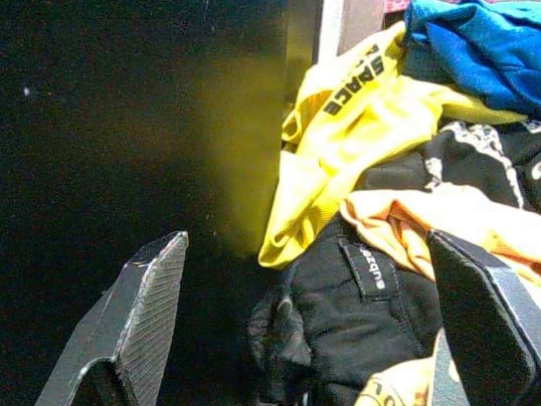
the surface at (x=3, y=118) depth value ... 110 mm
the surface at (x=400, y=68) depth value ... 364 mm
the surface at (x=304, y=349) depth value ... 198 mm
